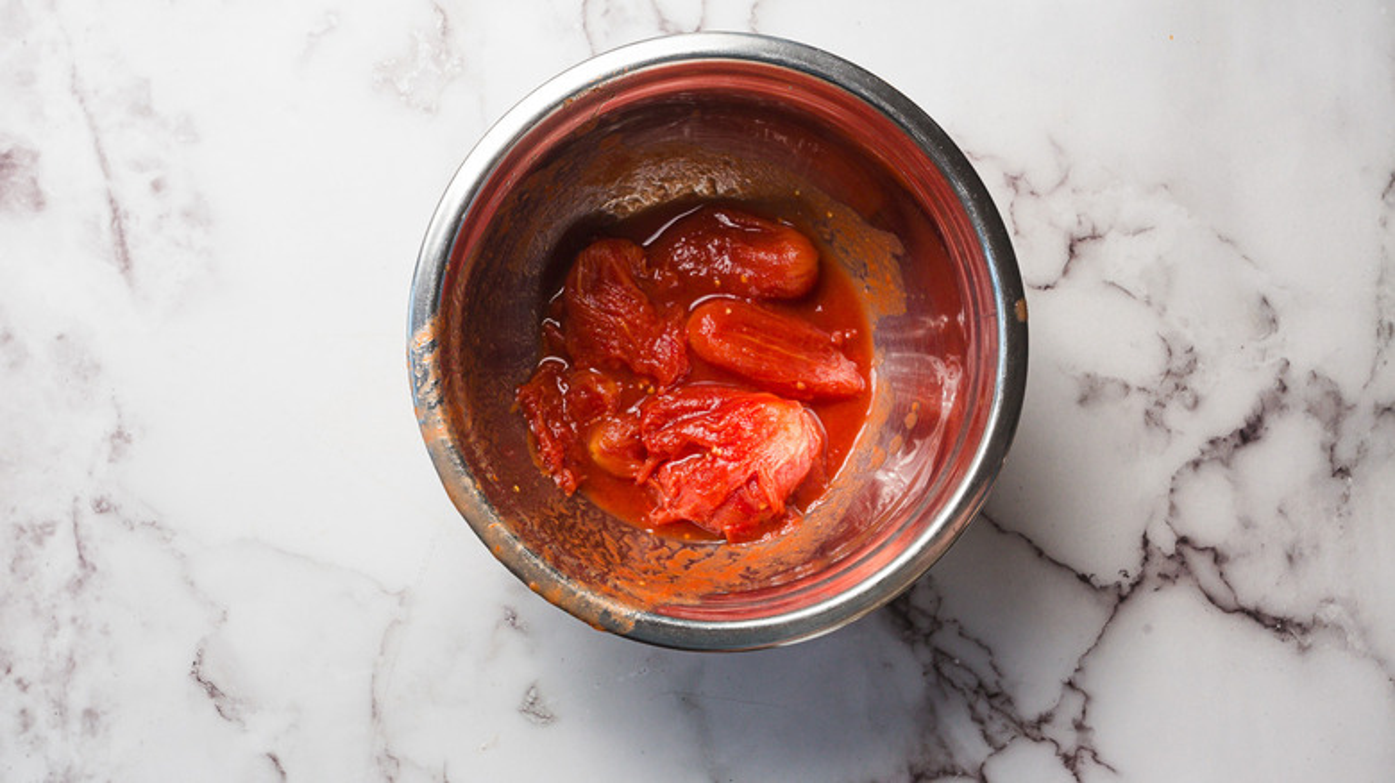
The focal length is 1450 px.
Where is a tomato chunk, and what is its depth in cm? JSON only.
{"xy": [725, 456], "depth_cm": 47.7}
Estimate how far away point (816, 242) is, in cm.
50.6
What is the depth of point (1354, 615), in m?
0.523
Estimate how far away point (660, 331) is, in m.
0.492
